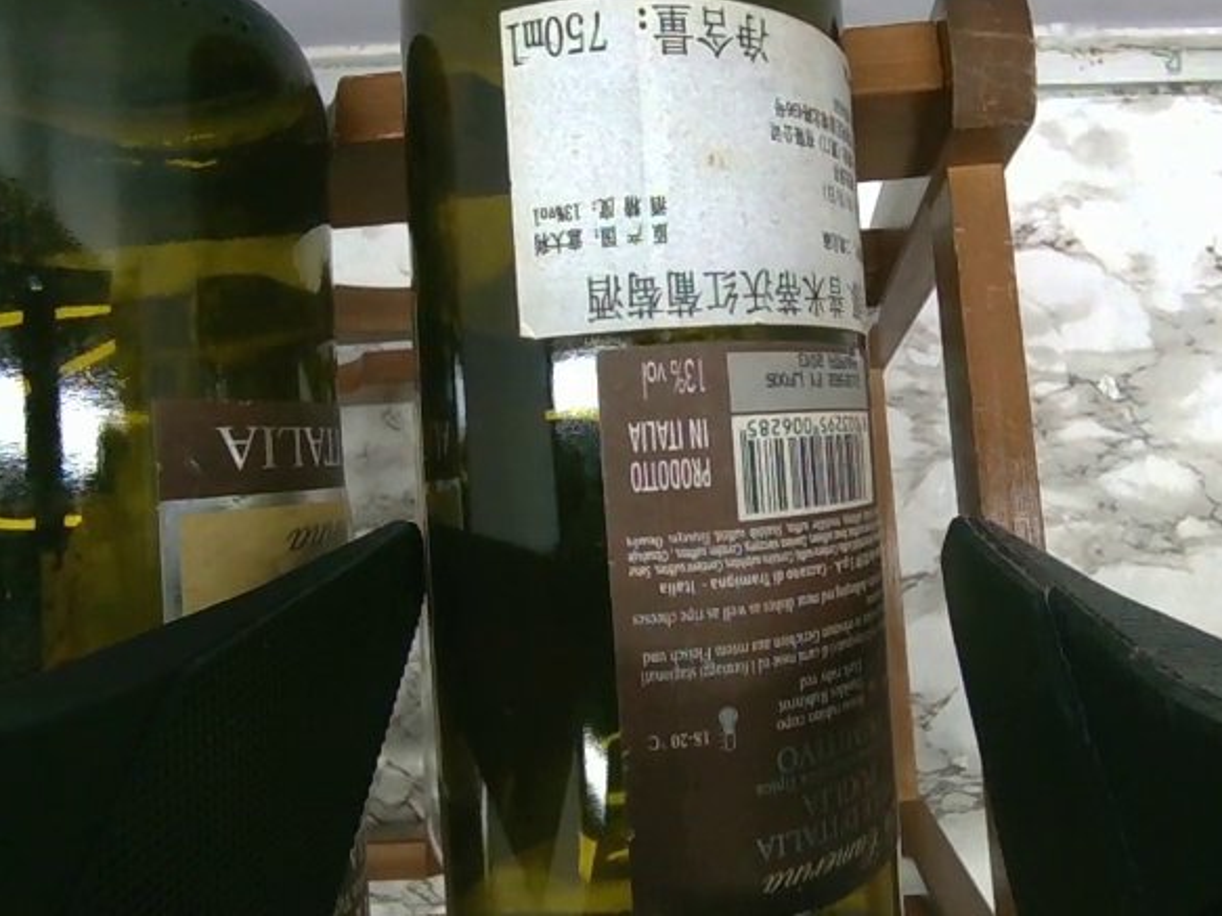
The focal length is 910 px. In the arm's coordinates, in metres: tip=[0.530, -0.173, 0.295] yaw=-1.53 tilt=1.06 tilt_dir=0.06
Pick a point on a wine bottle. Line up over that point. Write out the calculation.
Wine bottle: at (661, 596)
Spot straight below the gripper: (683, 538)
Offset right in the picture ≈ 0.000 m
Offset up in the picture ≈ -0.010 m
Picture right, in the arm's axes = (cos(yaw), sin(yaw)) = (cos(-1.53), sin(-1.53)) = (0.041, -0.999)
Picture up, in the arm's axes = (-sin(yaw), cos(yaw)) = (0.999, 0.041)
Move = offset right · picture right + offset up · picture up = 0.000 · (0.041, -0.999) + (-0.010) · (0.999, 0.041) = (-0.010, 0.000) m
New position = tip + move = (0.530, -0.173) + (-0.010, 0.000) = (0.520, -0.173) m
Distance to move = √((-0.010)² + 0.000²) = 0.010 m
Lined up already (within 0.02 m)? 0.010 < 0.02, so yes
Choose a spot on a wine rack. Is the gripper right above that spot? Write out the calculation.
Wine rack: at (944, 68)
Spot straight below the gripper: (683, 538)
Offset right in the picture ≈ 0.048 m
Offset up in the picture ≈ 0.086 m
Picture right, in the arm's axes = (cos(yaw), sin(yaw)) = (cos(-1.53), sin(-1.53)) = (0.041, -0.999)
Picture up, in the arm's axes = (-sin(yaw), cos(yaw)) = (0.999, 0.041)
Move = offset right · picture right + offset up · picture up = 0.048 · (0.041, -0.999) + 0.086 · (0.999, 0.041) = (0.088, -0.044) m
New position = tip + move = (0.530, -0.173) + (0.088, -0.044) = (0.618, -0.217) m
Distance to move = √(0.088² + (-0.044)²) = 0.098 m
Lined up (within 0.02 m)? 0.098 ≥ 0.02, so no
